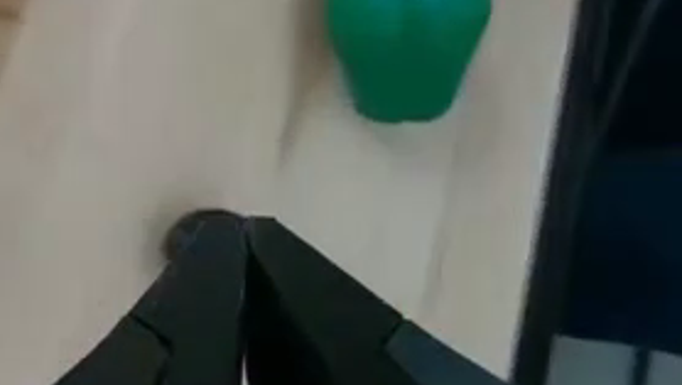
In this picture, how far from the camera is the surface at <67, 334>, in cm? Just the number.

20.8

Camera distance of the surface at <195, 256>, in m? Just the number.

0.089

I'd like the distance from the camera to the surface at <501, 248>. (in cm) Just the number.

31.8

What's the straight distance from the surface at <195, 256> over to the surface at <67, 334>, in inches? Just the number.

5.3

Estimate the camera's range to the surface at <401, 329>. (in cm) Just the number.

7.7

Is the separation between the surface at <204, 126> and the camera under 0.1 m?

no

